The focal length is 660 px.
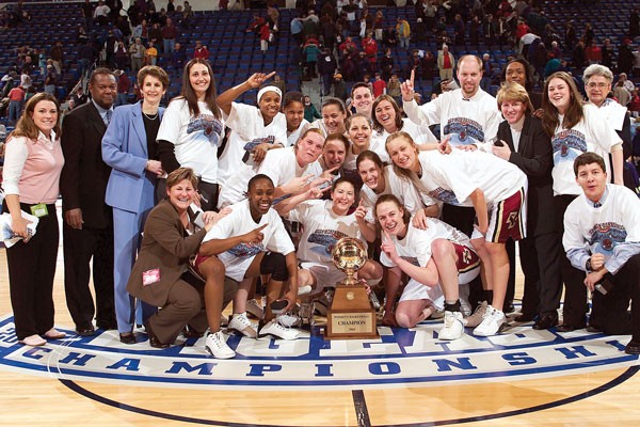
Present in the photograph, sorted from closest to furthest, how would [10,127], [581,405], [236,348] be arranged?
[581,405]
[236,348]
[10,127]

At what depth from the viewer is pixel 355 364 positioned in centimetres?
383

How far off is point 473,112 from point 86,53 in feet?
47.4

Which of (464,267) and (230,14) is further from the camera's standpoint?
(230,14)

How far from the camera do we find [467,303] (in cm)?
505

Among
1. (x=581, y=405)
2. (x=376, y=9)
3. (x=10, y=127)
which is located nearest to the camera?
(x=581, y=405)

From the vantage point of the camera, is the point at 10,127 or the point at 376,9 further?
the point at 376,9

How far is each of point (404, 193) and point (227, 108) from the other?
149 cm

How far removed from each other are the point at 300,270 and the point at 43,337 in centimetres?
184

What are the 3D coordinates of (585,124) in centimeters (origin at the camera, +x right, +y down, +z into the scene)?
(181, -61, 447)

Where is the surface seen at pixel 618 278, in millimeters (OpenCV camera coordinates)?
(1915, 415, 4219)

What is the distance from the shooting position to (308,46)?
15.3 metres

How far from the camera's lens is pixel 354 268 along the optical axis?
177 inches

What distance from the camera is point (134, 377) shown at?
3.68m

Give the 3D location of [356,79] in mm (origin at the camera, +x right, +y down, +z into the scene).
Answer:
(843, -3067, 15047)

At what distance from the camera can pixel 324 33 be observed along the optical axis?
16688mm

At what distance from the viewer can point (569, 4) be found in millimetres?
19953

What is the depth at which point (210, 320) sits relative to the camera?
4.13 metres

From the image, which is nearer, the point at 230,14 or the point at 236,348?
the point at 236,348

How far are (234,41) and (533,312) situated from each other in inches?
598

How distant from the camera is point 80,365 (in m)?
3.90

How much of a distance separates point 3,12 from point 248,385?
74.8 ft

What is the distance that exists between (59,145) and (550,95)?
11.1 feet
